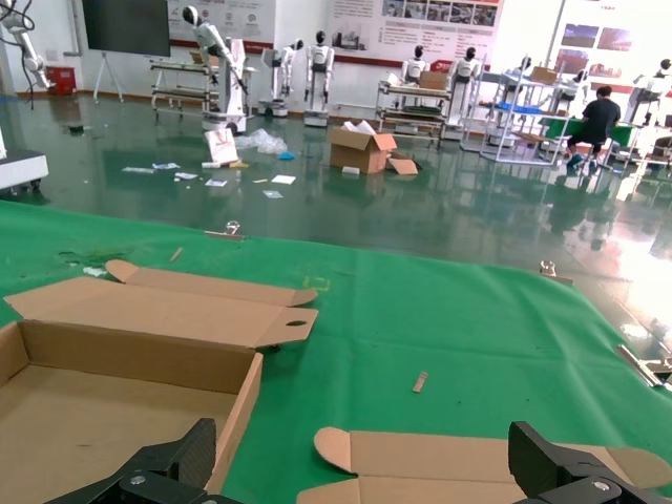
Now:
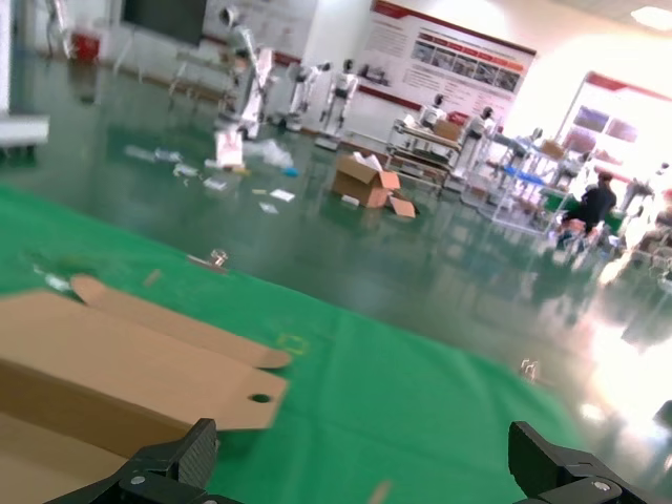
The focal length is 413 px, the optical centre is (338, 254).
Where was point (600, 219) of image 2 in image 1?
[606, 137]
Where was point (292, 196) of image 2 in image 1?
[293, 179]
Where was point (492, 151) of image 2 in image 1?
[484, 91]
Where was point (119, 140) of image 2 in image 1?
[115, 160]
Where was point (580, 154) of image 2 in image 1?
[574, 75]
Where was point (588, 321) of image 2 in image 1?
[614, 241]
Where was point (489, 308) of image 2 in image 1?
[509, 245]
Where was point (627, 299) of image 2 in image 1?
[650, 212]
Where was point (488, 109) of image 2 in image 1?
[471, 50]
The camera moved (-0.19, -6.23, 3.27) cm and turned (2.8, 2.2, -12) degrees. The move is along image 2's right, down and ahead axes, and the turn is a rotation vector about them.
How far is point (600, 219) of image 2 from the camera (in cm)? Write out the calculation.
Same point in image 1: (606, 137)
Lens distortion: small
Corrected for the turn = (606, 137) rotated by (-2.8, -2.2, 12) degrees = (597, 215)
Parallax in y = 215 - 219 = -4 px, too small to triangulate
Depth ~ 520.5 cm
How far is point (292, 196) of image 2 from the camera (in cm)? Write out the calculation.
Same point in image 1: (293, 179)
Lens distortion: small
Corrected for the turn = (293, 179) rotated by (-2.8, -2.2, 12) degrees = (292, 190)
Parallax in y = 190 - 196 = -6 px, too small to triangulate
Depth ~ 381.2 cm
